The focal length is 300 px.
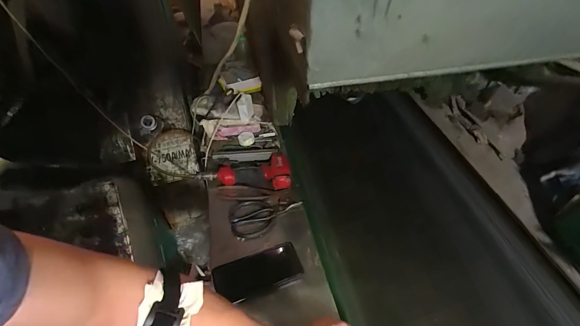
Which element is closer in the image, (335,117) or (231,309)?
(231,309)

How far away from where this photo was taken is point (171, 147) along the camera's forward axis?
117.1 cm

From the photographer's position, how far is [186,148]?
1206 millimetres

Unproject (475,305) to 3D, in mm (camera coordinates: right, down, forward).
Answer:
(360, 276, 577)

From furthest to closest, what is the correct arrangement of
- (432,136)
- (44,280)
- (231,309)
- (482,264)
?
(432,136), (482,264), (231,309), (44,280)

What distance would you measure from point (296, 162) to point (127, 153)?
0.669 m

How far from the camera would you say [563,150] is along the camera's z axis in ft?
2.428

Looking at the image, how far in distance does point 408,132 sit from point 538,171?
37.2cm

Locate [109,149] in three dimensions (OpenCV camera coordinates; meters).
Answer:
(-0.602, -0.044, 1.002)

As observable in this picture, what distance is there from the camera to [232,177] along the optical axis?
76.8 centimetres

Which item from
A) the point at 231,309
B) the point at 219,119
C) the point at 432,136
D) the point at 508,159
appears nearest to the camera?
the point at 231,309

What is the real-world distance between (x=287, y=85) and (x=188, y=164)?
49.0 cm

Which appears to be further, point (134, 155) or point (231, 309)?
point (134, 155)

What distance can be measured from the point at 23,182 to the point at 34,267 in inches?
22.94

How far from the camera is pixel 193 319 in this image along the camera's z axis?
0.341m

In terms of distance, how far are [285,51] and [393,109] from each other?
1.602 ft

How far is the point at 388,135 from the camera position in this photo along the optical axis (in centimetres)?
107.4

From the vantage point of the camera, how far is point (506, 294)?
0.559m

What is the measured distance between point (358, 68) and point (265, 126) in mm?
568

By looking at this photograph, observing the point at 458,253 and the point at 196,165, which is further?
the point at 196,165

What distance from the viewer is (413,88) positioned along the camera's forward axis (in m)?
1.041

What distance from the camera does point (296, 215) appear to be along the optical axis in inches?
27.81

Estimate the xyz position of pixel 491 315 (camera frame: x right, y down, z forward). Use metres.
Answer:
(0.389, 0.295, 0.575)
